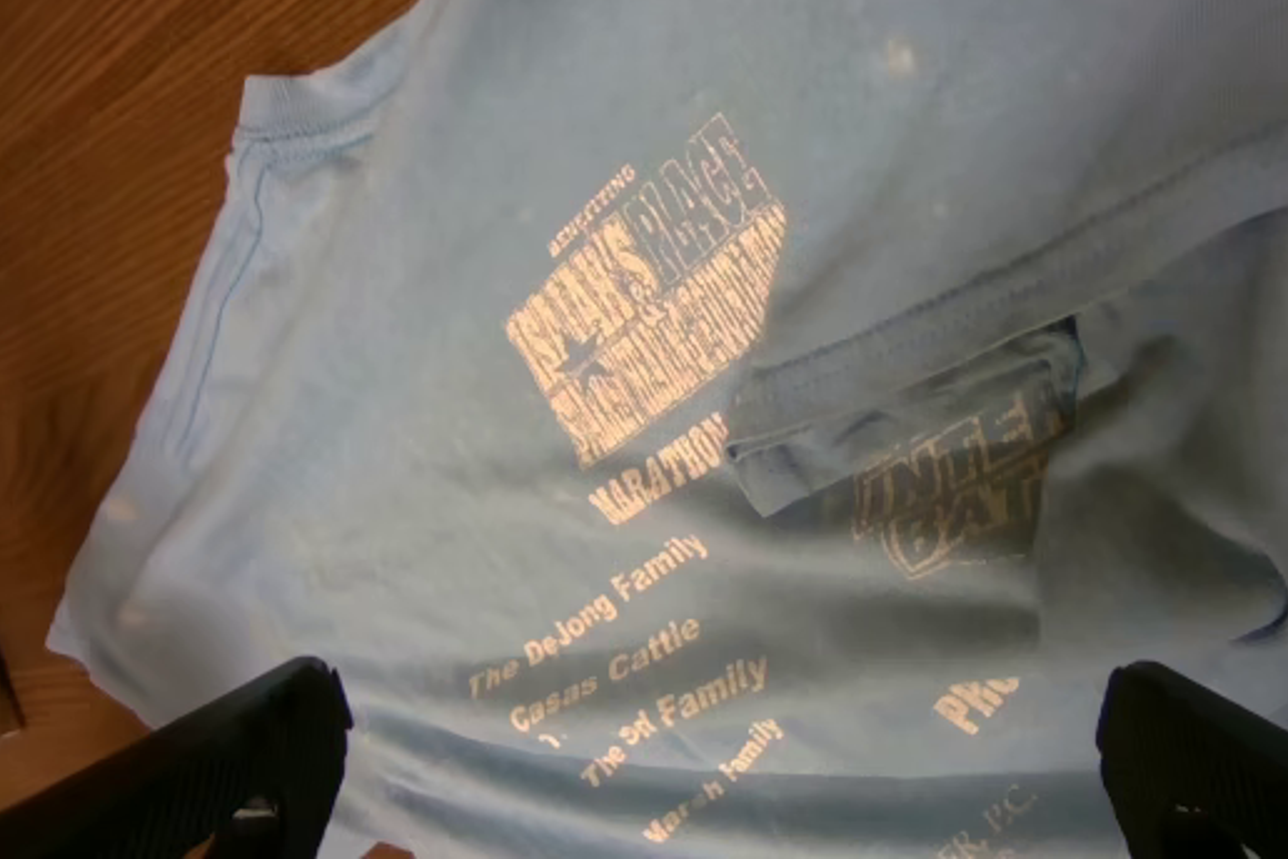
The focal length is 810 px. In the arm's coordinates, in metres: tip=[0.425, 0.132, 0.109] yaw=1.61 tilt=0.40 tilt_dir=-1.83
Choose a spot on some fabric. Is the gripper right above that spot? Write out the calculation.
Fabric: pixel (847, 345)
Going straight down, the gripper lands at: (904, 413)
Gap right in the image ≈ -0.015 m
Gap up in the image ≈ 0.016 m
Image right, in the arm's axes = (cos(yaw), sin(yaw)) = (cos(1.61), sin(1.61)) = (-0.039, 0.999)
Image up, in the arm's axes = (-sin(yaw), cos(yaw)) = (-0.999, -0.039)
Move = gap right * image right + gap up * image up = -0.015 * (-0.039, 0.999) + 0.016 * (-0.999, -0.039) = (-0.015, -0.016) m
New position = tip + move = (0.425, 0.132) + (-0.015, -0.016) = (0.410, 0.116) m
Length of the move = sqrt((-0.015)^2 + (-0.016)^2) = 0.022 m
Lined up (within 0.02 m)? 0.022 >= 0.02, so no
